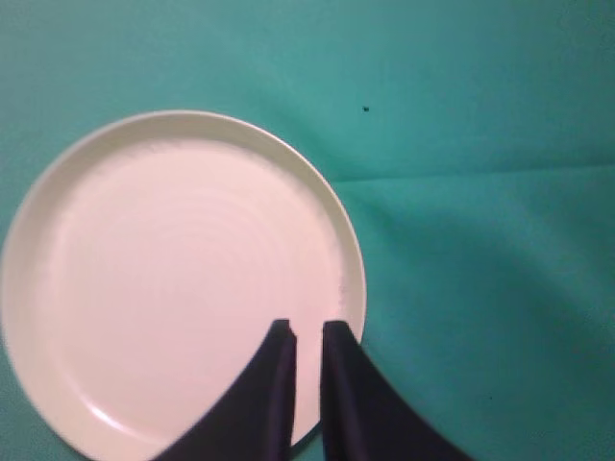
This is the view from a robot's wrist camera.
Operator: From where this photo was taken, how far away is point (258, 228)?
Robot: I'd say 25.6 cm.
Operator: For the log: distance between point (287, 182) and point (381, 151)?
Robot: About 5.5 cm apart.
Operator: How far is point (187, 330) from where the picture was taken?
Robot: 25.6 cm from the camera.
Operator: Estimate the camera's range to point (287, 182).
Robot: About 25.4 cm from the camera.
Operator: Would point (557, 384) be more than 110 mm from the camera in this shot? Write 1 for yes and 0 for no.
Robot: 1
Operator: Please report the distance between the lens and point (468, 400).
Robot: That's 25.4 cm.
